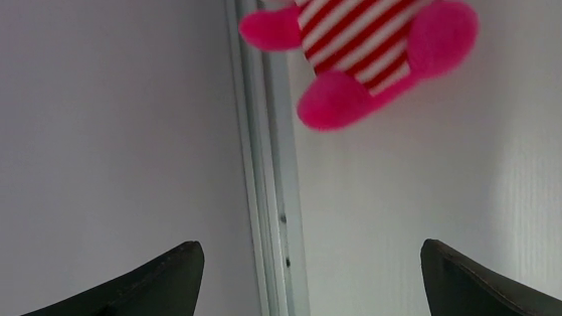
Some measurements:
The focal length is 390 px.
> How much reach is still needed along the approach axis to get level with the large pale-pink striped toy at (377,32), in cm?
13.4 centimeters
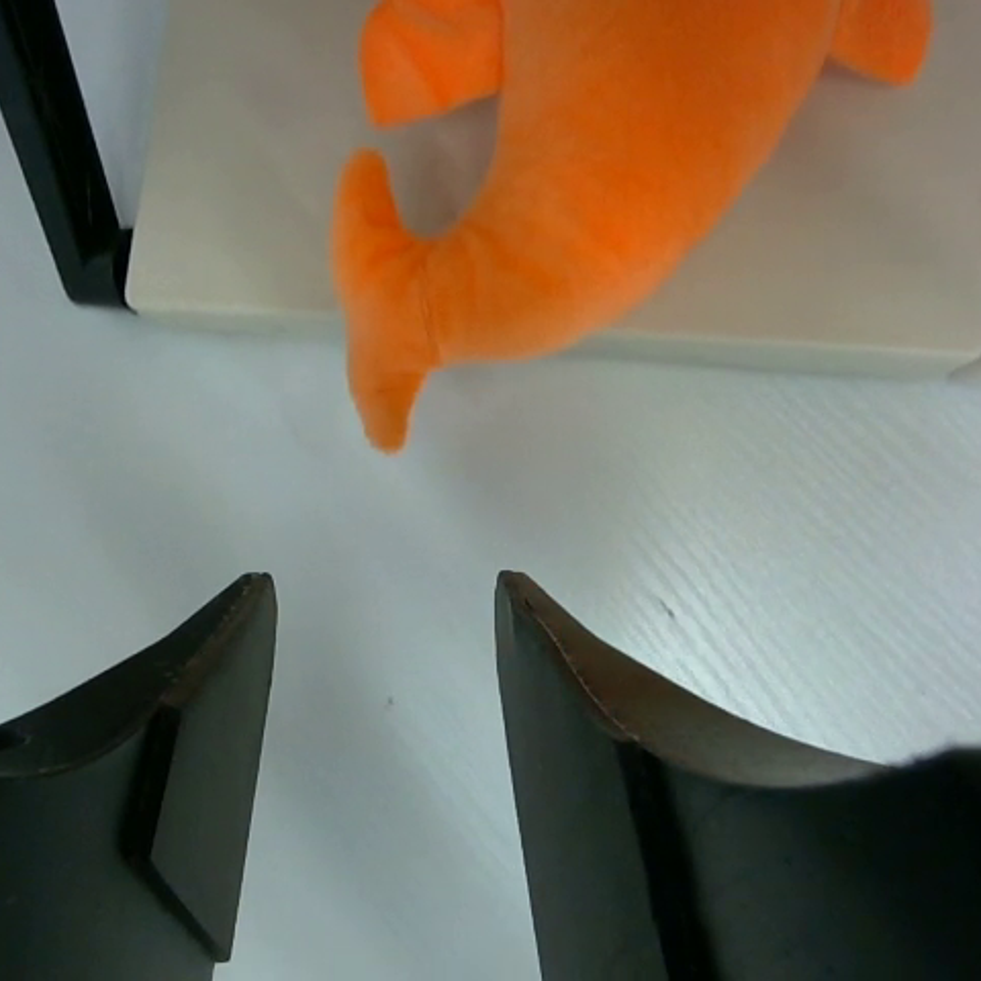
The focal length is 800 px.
> How much reach is still needed along the approach axis to get level with the orange open-mouthed plush toy at (644,111), in cm?
7.7 centimeters
